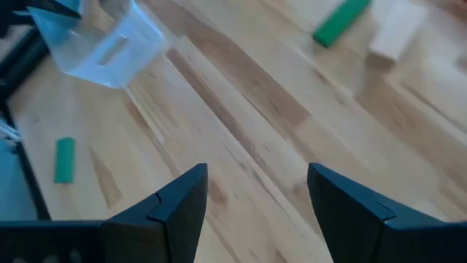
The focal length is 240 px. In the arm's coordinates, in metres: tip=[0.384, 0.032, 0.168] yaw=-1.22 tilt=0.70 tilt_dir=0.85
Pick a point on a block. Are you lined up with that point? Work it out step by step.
Block: at (403, 23)
Where the gripper would land, going straight down: (305, 183)
Offset right in the picture ≈ 0.111 m
Offset up in the picture ≈ 0.158 m
Picture right, in the arm's axes = (cos(yaw), sin(yaw)) = (cos(-1.22), sin(-1.22)) = (0.344, -0.939)
Picture up, in the arm's axes = (-sin(yaw), cos(yaw)) = (0.939, 0.344)
Move = offset right × picture right + offset up × picture up = 0.111 × (0.344, -0.939) + 0.158 × (0.939, 0.344) = (0.187, -0.050) m
New position = tip + move = (0.384, 0.032) + (0.187, -0.050) = (0.571, -0.018) m
Length of the move = √(0.187² + (-0.050)²) = 0.194 m
Lined up (within 0.02 m)? 0.194 ≥ 0.02, so no
